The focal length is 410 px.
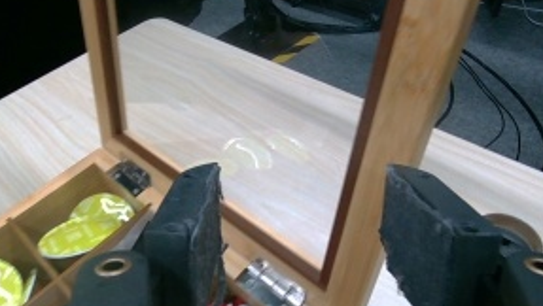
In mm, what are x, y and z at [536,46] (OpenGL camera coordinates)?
(1000, 403, -1570)

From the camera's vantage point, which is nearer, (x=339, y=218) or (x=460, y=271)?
(x=460, y=271)

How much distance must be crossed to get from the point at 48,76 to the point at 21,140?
0.128 meters

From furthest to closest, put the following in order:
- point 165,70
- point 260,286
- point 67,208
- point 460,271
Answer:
point 67,208, point 165,70, point 260,286, point 460,271

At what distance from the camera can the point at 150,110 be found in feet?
0.910

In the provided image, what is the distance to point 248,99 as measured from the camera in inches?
9.17

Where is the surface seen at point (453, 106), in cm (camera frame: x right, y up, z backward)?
(60.5, 15.4, -138.0)

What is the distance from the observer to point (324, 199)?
0.202m

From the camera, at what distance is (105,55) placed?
26.8cm

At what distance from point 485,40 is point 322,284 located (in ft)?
5.608

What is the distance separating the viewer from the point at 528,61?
59.37 inches

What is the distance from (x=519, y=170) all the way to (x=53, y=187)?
37.8cm

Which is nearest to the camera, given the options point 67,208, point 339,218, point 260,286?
point 339,218

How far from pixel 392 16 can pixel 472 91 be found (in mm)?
1460

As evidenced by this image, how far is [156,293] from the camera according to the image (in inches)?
2.61

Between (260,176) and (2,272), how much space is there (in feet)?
0.600

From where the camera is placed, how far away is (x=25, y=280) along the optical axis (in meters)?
0.268

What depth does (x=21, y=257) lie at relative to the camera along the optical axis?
281mm

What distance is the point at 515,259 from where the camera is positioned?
66mm

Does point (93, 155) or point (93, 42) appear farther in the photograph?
point (93, 155)

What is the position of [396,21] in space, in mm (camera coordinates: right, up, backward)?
(39, 41, -130)

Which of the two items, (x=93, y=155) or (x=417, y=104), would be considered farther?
(x=93, y=155)
